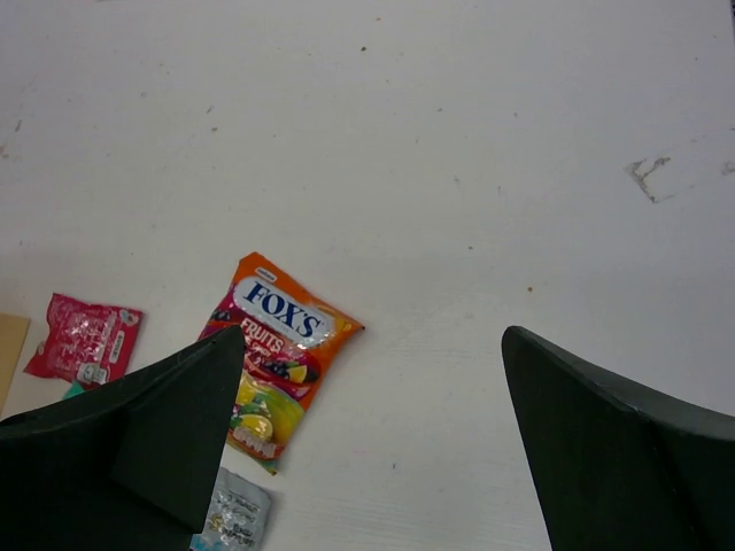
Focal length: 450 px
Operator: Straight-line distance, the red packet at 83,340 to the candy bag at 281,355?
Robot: about 219 mm
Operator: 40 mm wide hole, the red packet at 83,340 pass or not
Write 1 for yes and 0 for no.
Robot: 0
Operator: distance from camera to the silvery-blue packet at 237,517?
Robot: about 386 mm
